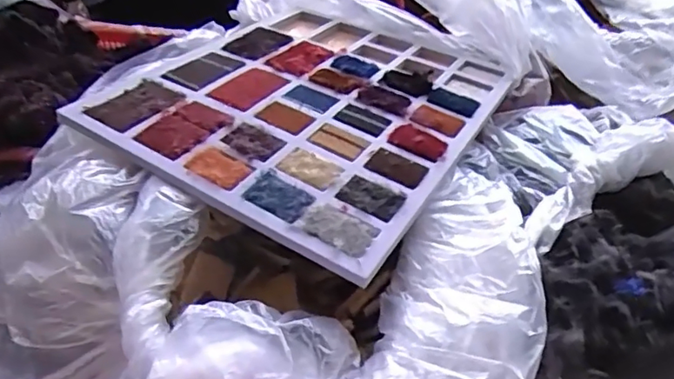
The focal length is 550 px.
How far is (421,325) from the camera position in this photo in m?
0.418

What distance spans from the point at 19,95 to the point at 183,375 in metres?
0.565

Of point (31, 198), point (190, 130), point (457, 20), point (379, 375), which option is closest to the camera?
point (379, 375)

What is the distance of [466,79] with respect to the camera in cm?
71.7

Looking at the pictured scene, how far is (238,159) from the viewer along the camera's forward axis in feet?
1.711

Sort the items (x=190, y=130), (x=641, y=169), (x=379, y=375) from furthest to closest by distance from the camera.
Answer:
(x=641, y=169), (x=190, y=130), (x=379, y=375)

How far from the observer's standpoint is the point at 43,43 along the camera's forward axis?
0.878 meters

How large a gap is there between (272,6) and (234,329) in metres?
0.658

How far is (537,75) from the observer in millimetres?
816

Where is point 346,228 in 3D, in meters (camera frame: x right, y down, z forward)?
(0.008, 0.033, 0.472)

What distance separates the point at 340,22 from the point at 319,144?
35.9 cm

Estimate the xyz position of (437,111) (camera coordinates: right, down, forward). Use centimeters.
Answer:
(11.5, -9.0, 63.1)

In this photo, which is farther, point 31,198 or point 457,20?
point 457,20

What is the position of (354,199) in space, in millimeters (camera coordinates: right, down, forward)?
(16, 9, 496)

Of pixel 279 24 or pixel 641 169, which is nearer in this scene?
pixel 641 169

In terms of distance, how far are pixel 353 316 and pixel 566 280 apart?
192 mm

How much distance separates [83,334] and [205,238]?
0.125m

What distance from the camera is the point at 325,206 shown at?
48.6 centimetres

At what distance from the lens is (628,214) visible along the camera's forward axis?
0.608 m

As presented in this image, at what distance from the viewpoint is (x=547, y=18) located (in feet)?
2.816

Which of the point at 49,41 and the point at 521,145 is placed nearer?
the point at 521,145

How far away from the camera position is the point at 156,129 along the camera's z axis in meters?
0.548

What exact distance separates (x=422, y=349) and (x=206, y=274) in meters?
0.207
